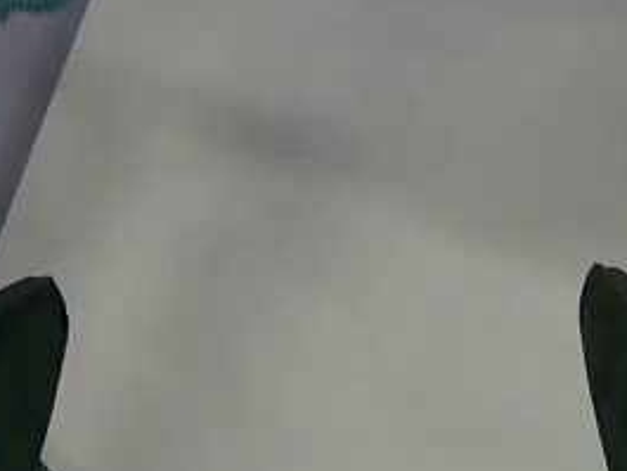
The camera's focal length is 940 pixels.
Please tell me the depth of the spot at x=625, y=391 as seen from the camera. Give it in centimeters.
12.7 cm
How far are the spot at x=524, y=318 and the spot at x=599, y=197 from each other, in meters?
0.061 m
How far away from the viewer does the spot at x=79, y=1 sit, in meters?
0.777 m
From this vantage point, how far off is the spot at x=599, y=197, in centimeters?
38.5 cm
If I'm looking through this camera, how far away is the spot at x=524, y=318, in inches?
15.7 in
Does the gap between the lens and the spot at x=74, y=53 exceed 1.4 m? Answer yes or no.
no
